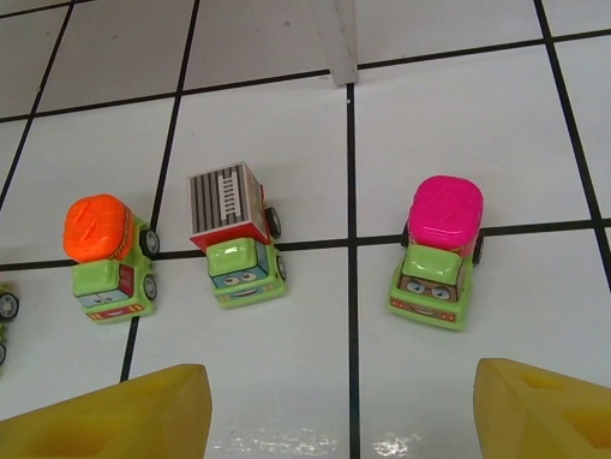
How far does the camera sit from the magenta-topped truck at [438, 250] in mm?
approx. 164 mm

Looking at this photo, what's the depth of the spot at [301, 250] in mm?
approx. 212 mm

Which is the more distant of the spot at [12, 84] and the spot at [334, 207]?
the spot at [12, 84]

